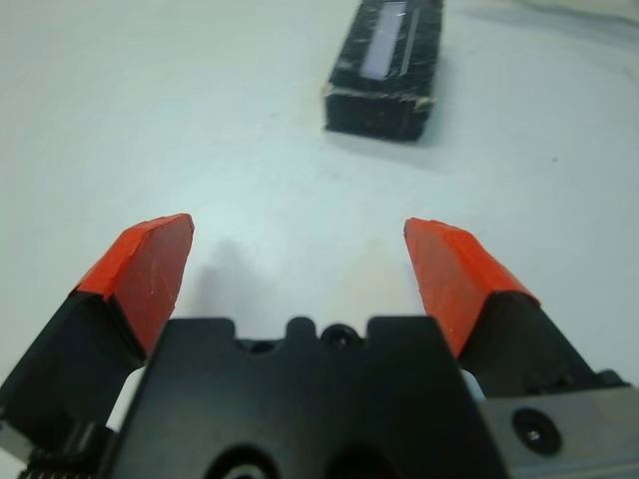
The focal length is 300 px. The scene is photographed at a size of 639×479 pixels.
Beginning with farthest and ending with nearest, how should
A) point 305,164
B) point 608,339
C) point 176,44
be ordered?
point 176,44 > point 305,164 > point 608,339

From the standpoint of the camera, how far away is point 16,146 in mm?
183

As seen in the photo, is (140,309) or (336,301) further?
(336,301)

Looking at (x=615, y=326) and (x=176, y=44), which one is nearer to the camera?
(x=615, y=326)

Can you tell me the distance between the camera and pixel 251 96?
0.209 metres

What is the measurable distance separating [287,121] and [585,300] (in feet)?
0.593

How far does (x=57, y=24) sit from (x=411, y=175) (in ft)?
1.169

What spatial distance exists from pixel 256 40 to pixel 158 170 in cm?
16.4

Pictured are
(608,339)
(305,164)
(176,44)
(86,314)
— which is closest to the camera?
(86,314)

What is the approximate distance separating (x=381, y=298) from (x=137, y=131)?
7.05 inches

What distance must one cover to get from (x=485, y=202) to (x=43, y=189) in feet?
0.780

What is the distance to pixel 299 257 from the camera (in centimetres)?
13.9

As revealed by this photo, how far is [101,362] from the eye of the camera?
0.242 feet

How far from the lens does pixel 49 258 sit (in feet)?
0.458

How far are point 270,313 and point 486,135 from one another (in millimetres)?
171

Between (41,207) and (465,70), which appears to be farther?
(465,70)

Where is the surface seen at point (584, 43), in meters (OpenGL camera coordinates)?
(0.253, 0.187, -0.256)

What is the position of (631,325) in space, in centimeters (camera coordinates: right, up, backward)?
(13.7, -3.1, -11.9)

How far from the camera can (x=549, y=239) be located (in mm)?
142

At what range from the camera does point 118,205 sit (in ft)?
0.514

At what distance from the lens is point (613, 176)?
166 millimetres

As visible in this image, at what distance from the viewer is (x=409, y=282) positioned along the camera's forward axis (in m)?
0.131

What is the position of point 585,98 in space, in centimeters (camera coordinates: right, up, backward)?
(20.3, 11.0, -20.7)
